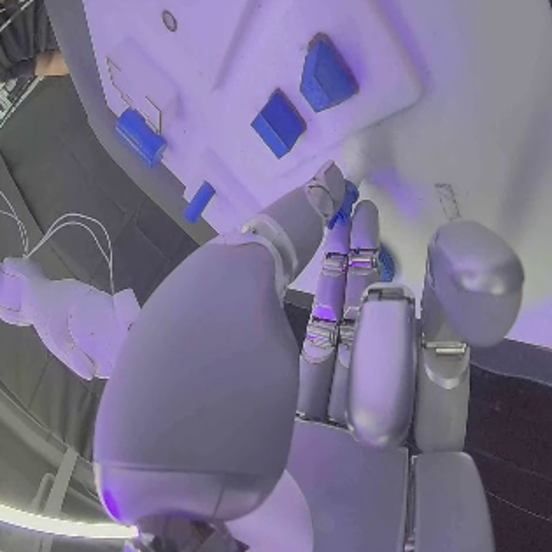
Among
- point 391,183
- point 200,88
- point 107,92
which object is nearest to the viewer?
point 391,183

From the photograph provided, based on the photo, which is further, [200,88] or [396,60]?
[200,88]

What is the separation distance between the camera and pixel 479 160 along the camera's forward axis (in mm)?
72

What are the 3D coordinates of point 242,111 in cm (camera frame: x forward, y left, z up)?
(13.7, 2.1, 8.3)

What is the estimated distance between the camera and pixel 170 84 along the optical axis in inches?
6.26

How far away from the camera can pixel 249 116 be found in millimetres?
136

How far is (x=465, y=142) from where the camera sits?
2.82 inches

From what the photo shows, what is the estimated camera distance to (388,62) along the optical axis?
66 millimetres

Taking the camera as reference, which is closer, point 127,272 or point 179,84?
point 179,84

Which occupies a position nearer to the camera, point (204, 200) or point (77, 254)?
point (204, 200)

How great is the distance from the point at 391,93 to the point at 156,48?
0.521ft

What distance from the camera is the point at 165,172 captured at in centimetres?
38.9

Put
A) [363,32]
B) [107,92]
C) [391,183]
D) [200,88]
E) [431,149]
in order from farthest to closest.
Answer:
[107,92] → [200,88] → [391,183] → [431,149] → [363,32]

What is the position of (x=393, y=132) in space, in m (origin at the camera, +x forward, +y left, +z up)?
(0.092, -0.052, 0.052)

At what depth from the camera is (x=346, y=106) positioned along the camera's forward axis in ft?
0.295

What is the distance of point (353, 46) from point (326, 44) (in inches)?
0.39

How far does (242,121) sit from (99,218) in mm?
1240

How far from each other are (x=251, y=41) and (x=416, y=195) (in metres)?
0.102

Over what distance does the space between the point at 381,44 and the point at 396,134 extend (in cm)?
3.6

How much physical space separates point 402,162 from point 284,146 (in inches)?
2.23

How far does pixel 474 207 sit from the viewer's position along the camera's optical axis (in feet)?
0.289

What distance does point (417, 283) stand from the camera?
0.154 metres

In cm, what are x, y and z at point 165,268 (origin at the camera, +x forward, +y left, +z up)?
(115.0, 56.5, 3.1)
